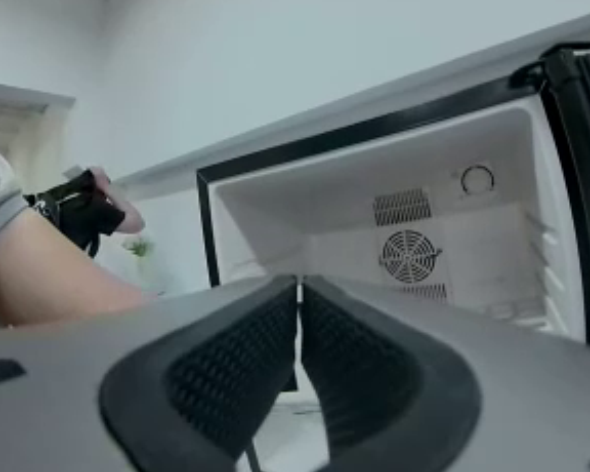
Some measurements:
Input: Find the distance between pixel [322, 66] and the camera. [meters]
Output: 0.950 meters
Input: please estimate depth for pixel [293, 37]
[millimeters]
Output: 986 millimeters
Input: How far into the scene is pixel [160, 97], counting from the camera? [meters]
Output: 1.487 meters
